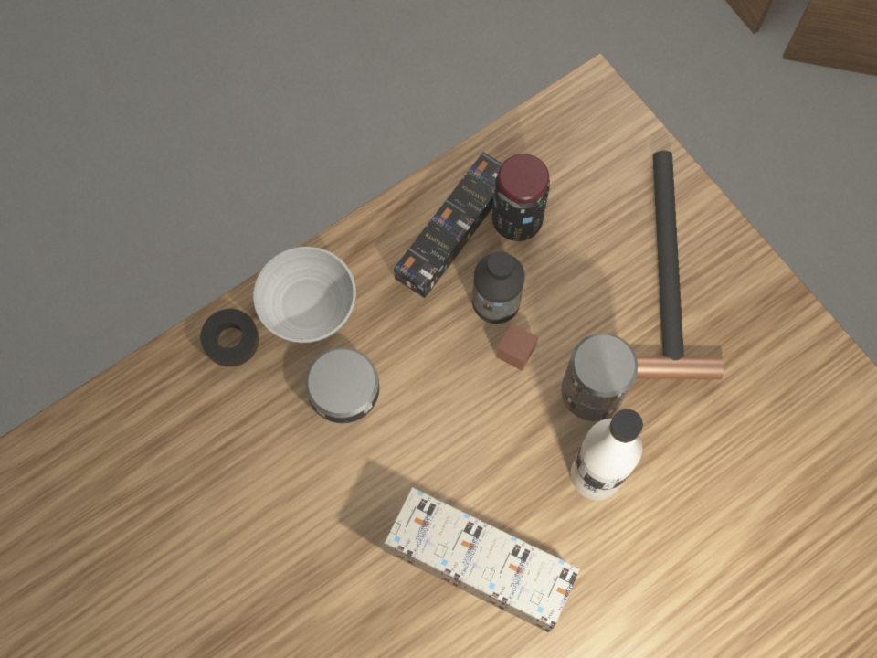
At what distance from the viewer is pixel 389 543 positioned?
1.236 metres

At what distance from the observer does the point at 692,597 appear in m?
1.286

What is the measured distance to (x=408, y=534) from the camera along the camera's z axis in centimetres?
123.9

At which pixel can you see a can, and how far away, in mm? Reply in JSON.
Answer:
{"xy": [598, 376], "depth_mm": 1256}

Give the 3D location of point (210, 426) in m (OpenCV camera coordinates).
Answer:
(-0.267, 0.114, 1.352)

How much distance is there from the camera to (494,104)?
2431mm

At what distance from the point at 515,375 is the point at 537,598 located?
277 mm

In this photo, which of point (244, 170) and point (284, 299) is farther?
point (244, 170)

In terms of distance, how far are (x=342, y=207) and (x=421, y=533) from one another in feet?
3.998

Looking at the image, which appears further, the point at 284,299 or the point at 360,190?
the point at 360,190

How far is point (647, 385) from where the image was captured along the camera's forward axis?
4.488 feet

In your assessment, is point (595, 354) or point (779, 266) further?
point (779, 266)

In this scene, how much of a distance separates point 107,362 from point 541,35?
1.137 meters

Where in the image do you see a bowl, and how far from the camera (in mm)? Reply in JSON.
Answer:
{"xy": [304, 294], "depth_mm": 1402}

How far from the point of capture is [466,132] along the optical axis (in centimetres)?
240.9

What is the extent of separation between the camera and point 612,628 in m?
1.275

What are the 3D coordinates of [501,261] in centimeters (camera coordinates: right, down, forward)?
(7.0, -7.5, 129.2)

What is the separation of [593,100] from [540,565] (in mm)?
616

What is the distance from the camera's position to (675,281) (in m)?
1.386
